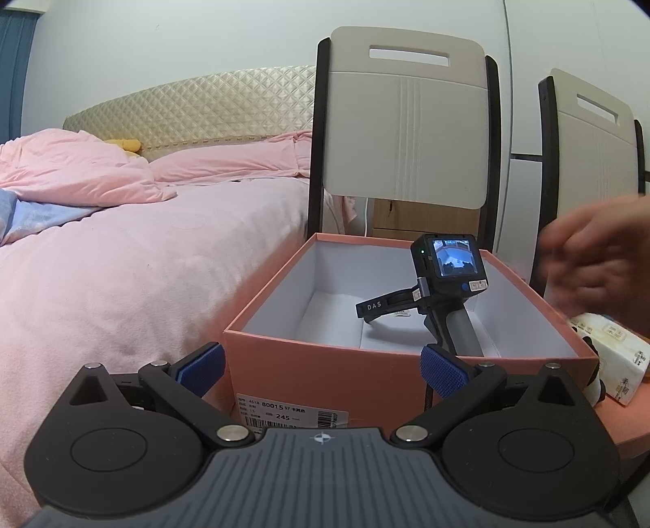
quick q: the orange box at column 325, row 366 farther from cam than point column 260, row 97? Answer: No.
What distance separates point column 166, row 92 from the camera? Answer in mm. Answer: Approximately 1154 mm.
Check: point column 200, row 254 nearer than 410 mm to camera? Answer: Yes.
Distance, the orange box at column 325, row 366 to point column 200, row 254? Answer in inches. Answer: Approximately 6 in.
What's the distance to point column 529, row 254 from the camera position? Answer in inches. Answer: Approximately 42 in.
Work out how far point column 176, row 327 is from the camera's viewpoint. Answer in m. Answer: Approximately 0.19 m.
